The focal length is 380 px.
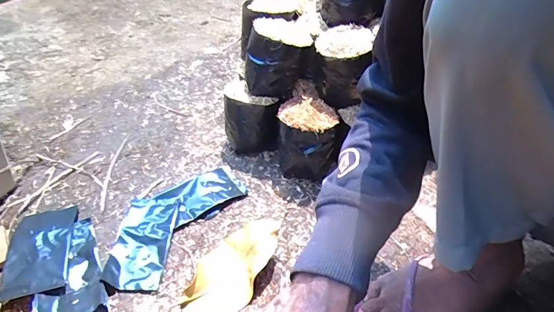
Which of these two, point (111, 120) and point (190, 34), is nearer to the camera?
point (111, 120)

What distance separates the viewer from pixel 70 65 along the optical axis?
0.874 metres

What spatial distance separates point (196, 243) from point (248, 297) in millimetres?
114

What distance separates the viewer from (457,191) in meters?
0.284

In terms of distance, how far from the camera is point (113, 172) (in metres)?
0.630

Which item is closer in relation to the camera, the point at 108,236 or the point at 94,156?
the point at 108,236

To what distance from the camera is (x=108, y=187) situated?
602 mm

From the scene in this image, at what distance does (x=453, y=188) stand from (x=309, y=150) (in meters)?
0.318

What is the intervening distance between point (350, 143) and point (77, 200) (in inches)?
17.54

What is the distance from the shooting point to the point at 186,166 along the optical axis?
25.51 inches

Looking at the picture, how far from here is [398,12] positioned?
28.5cm

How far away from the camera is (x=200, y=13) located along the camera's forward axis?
42.65 inches

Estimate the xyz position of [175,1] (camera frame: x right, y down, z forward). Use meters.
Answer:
(-0.300, -0.457, 1.116)

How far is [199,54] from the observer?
939 mm

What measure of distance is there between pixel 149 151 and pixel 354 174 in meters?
0.451

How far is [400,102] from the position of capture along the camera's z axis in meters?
0.341

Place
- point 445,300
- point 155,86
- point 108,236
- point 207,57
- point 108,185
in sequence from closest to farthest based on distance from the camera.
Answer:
1. point 445,300
2. point 108,236
3. point 108,185
4. point 155,86
5. point 207,57

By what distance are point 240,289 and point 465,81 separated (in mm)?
378

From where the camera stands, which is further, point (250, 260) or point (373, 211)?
point (250, 260)

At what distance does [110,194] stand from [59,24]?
672 mm

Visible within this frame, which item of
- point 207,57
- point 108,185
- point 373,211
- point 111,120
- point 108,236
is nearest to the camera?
point 373,211

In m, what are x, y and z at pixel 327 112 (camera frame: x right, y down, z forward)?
(0.079, -0.068, 0.592)

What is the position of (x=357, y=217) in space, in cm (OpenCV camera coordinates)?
(6.9, 5.2, 32.0)
